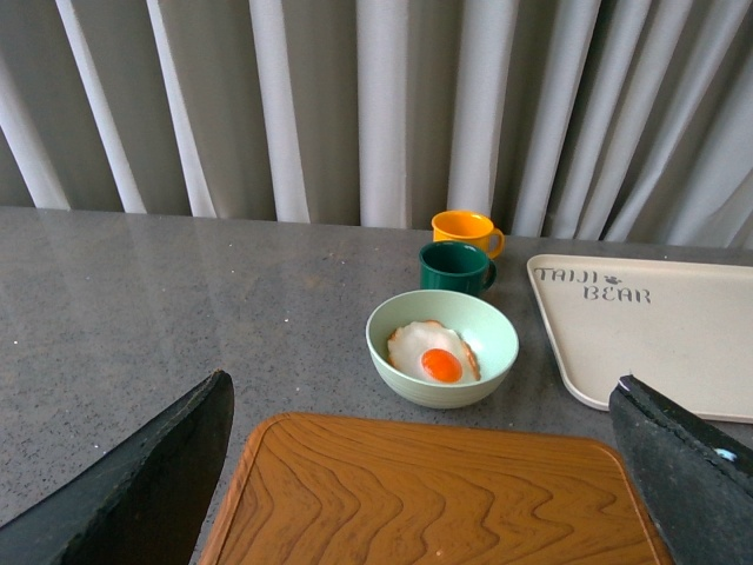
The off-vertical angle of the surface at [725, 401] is 89°.
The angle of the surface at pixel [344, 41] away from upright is 7°.
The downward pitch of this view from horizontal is 32°.
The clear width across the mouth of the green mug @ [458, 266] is 0.065 m.
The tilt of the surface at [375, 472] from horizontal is 1°.
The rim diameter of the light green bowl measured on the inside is 0.130 m.
